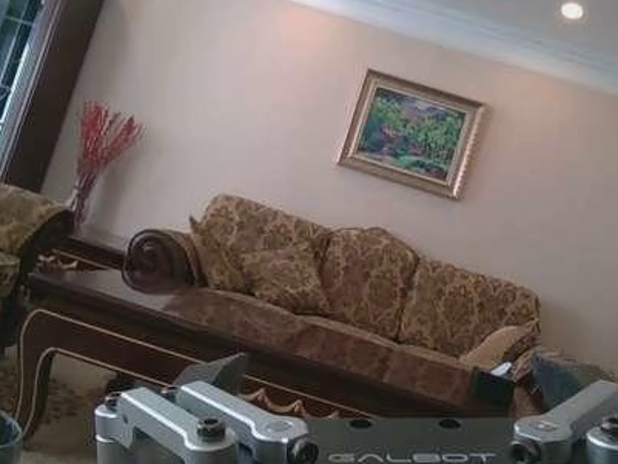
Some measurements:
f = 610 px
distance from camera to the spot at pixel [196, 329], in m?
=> 1.713 m
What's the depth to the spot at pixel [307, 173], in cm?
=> 380.1 cm
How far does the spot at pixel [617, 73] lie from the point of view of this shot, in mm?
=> 3631 mm
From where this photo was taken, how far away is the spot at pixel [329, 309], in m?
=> 3.344 m
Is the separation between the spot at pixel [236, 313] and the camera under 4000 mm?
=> yes
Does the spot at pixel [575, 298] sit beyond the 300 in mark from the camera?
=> no
